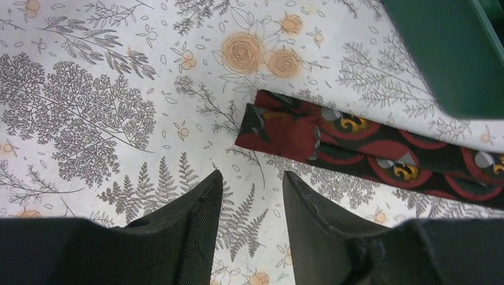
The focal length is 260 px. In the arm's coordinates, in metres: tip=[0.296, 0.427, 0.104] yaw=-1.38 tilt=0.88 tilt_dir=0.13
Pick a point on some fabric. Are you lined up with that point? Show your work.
Fabric: at (293, 129)
Going straight down, the gripper lands at: (246, 165)
Offset right in the image ≈ 0.042 m
Offset up in the image ≈ 0.034 m
Image right, in the arm's axes = (cos(yaw), sin(yaw)) = (cos(-1.38), sin(-1.38)) = (0.190, -0.982)
Image up, in the arm's axes = (-sin(yaw), cos(yaw)) = (0.982, 0.190)
Move = offset right * image right + offset up * image up = 0.042 * (0.190, -0.982) + 0.034 * (0.982, 0.190) = (0.041, -0.035) m
Target = tip + move = (0.296, 0.427) + (0.041, -0.035) = (0.337, 0.392) m
Distance to move = sqrt(0.041^2 + (-0.035)^2) = 0.054 m
Lined up (within 0.02 m)? 0.054 >= 0.02, so no
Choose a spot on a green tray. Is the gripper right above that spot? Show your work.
Green tray: at (449, 29)
Going straight down, the gripper lands at: (246, 165)
Offset right in the image ≈ 0.160 m
Offset up in the image ≈ 0.111 m
Image right, in the arm's axes = (cos(yaw), sin(yaw)) = (cos(-1.38), sin(-1.38)) = (0.190, -0.982)
Image up, in the arm's axes = (-sin(yaw), cos(yaw)) = (0.982, 0.190)
Move = offset right * image right + offset up * image up = 0.160 * (0.190, -0.982) + 0.111 * (0.982, 0.190) = (0.139, -0.136) m
Target = tip + move = (0.296, 0.427) + (0.139, -0.136) = (0.435, 0.291) m
Distance to move = sqrt(0.139^2 + (-0.136)^2) = 0.194 m
Lined up (within 0.02 m)? 0.194 >= 0.02, so no
